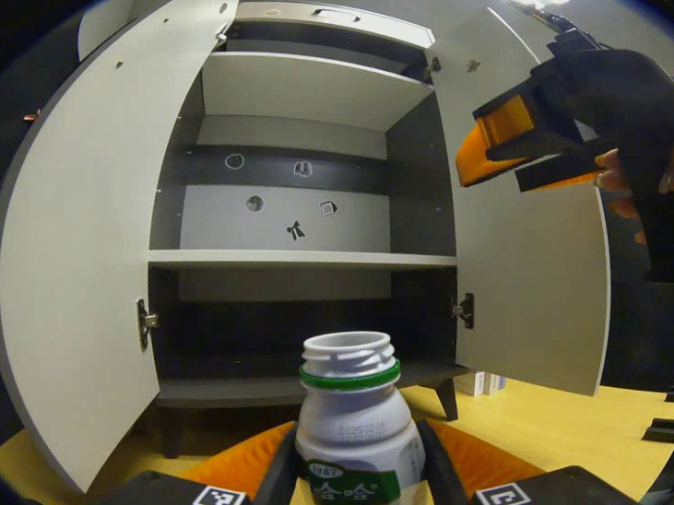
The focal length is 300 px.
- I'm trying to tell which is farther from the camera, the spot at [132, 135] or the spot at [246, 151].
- The spot at [246, 151].
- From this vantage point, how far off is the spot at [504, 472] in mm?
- 64 mm.
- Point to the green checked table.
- I can't tell, because I don't see any green checked table.
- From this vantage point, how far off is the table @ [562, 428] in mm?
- 322 mm.
